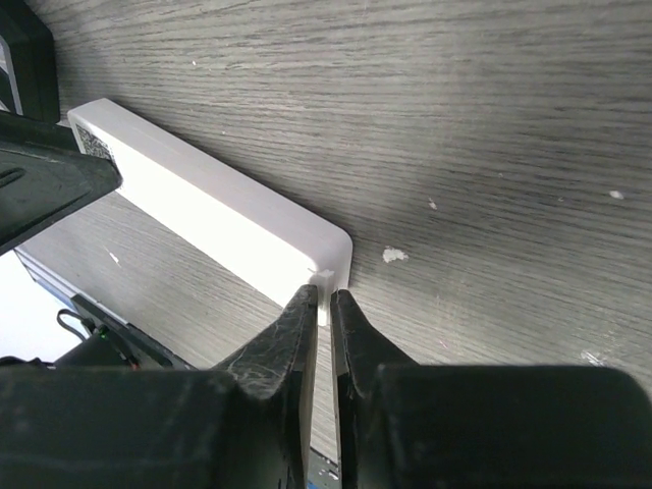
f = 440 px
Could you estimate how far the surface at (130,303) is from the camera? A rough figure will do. 40 cm
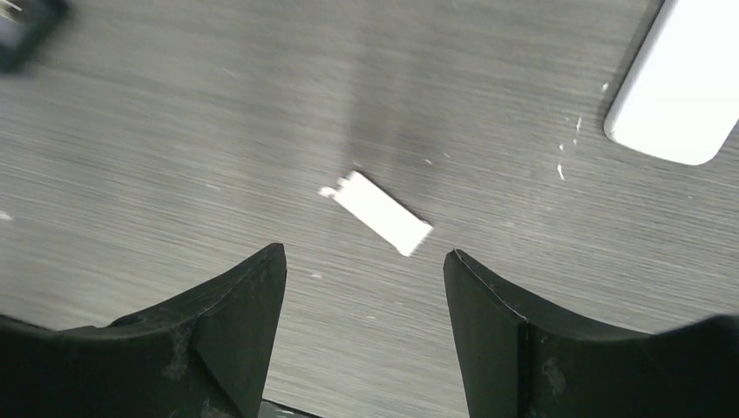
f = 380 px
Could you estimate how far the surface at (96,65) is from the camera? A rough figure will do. 25 cm
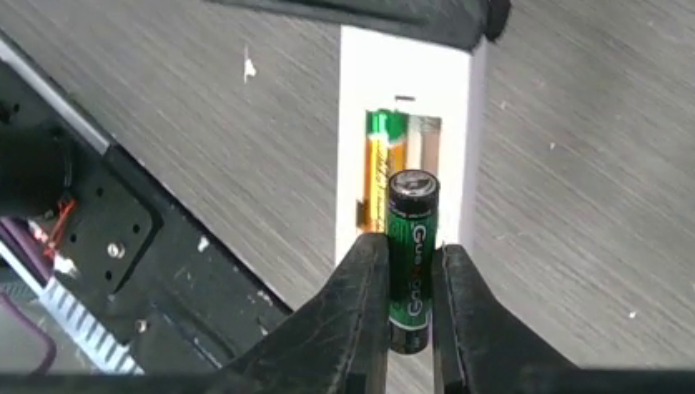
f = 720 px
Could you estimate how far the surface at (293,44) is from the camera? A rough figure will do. 44 cm
